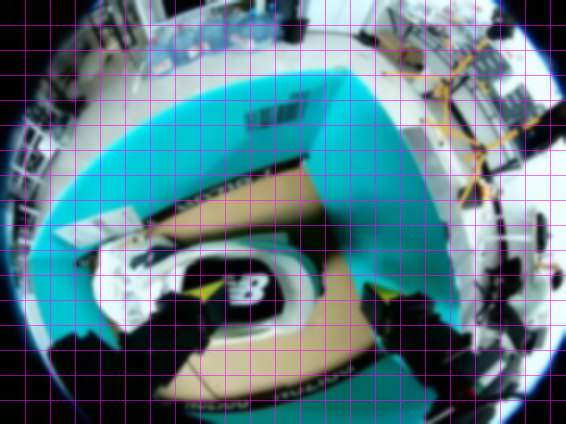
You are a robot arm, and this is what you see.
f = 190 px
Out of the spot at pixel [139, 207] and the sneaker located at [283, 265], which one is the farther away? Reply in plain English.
In this photo, of the spot at pixel [139, 207] and the sneaker located at [283, 265], the more distant one is the spot at pixel [139, 207].
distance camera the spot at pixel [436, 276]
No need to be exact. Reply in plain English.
The distance from the camera to the spot at pixel [436, 276] is 81 millimetres.
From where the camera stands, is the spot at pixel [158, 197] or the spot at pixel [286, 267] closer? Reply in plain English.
From the camera's viewpoint, the closer of the spot at pixel [158, 197] and the spot at pixel [286, 267] is the spot at pixel [286, 267].
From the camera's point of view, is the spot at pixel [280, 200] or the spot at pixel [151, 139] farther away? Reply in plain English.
Seen from the camera, of the spot at pixel [151, 139] and the spot at pixel [280, 200] the further one is the spot at pixel [280, 200].
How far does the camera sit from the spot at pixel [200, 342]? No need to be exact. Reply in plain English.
The spot at pixel [200, 342] has a depth from the camera of 65 millimetres.
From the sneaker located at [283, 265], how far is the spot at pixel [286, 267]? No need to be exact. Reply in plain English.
The 3D distance between the sneaker located at [283, 265] and the spot at pixel [286, 267] comes to 2 millimetres.
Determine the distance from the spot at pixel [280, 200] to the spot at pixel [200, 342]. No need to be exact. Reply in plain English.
The spot at pixel [200, 342] lies at a distance from the spot at pixel [280, 200] of about 173 millimetres.
